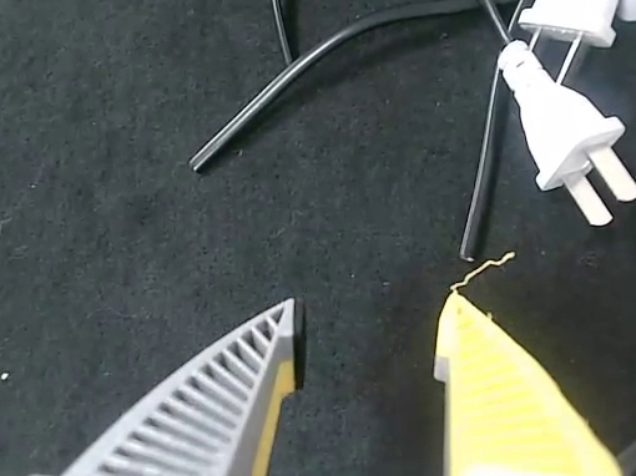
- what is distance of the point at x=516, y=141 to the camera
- Estimated at 15.6 cm.
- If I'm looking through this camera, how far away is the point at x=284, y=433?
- Somewhere near 15.3 cm.
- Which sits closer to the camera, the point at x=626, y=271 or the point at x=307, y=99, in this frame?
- The point at x=626, y=271 sits closer.
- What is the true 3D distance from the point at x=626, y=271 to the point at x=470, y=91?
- Roughly 6.4 cm.
